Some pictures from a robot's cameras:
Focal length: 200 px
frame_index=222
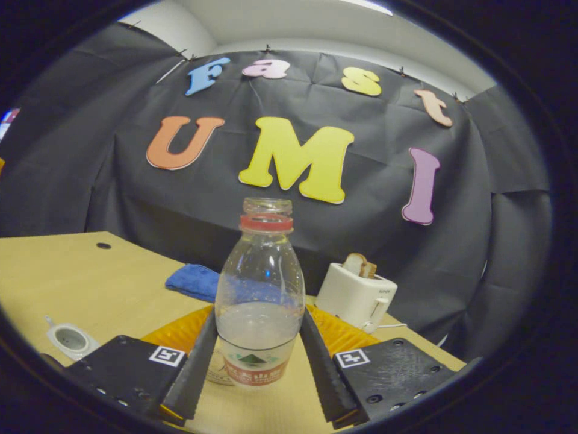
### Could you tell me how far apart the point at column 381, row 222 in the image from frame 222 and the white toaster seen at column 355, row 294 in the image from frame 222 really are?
The distance is about 0.313 m.

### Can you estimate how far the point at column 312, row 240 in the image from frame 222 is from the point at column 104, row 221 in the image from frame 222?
That's roughly 0.935 m.

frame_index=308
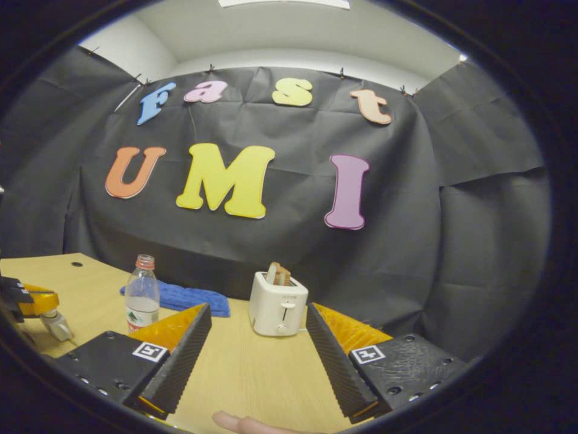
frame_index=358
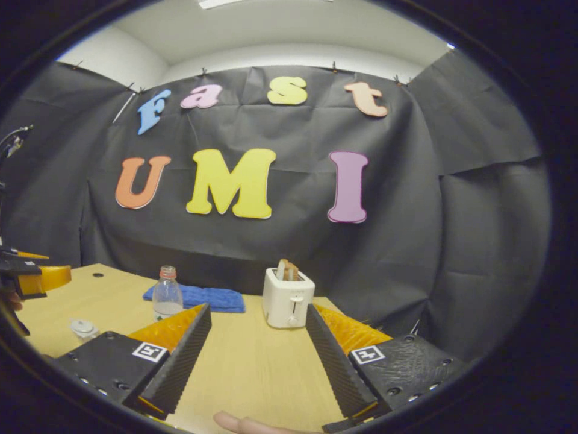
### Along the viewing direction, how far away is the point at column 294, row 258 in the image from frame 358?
Roughly 0.729 m.

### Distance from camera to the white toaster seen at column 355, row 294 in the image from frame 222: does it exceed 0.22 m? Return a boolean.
True

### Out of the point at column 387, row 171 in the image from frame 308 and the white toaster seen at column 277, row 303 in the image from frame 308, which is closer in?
The white toaster seen at column 277, row 303 in the image from frame 308, I think.

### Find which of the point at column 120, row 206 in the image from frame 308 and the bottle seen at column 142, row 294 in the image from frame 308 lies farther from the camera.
The point at column 120, row 206 in the image from frame 308, I'd say.

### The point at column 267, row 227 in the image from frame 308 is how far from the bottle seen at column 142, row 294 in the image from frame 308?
0.497 m or so.

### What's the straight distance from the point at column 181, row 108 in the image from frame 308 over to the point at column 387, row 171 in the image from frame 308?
Best guess: 1.044 m.

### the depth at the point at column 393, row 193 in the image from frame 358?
Roughly 0.669 m.

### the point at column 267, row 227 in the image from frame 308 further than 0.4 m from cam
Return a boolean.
True

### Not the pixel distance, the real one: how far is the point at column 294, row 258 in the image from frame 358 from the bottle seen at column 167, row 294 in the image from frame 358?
About 0.515 m, straight-line.

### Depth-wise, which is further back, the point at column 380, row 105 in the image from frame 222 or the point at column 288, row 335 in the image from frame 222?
The point at column 380, row 105 in the image from frame 222 sits farther back.

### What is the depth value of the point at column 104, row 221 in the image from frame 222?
The depth is 0.583 m.

